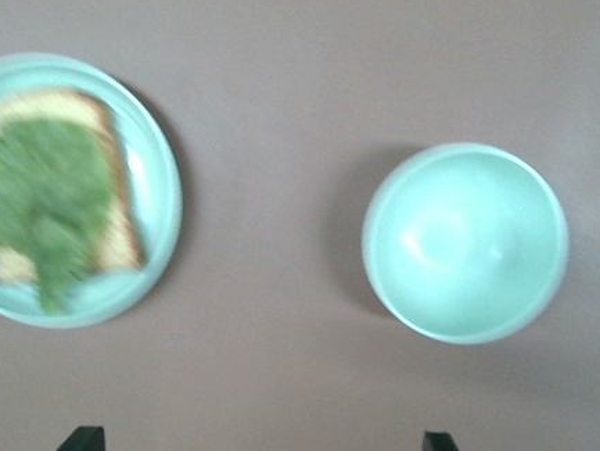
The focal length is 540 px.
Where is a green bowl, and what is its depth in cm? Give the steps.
Location: (464, 236)
Endpoints: (420, 332), (509, 155)
Size in the image = sqrt((509 - 420)^2 + (332 - 155)^2) = 198 px
Actual size: about 13.4 cm
Distance from the camera = focal length * actual size / size in the image = 540 * 13.4 / 198 = 36.5 cm
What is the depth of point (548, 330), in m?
0.425
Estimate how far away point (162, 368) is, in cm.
43.8
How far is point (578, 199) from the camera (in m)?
0.410
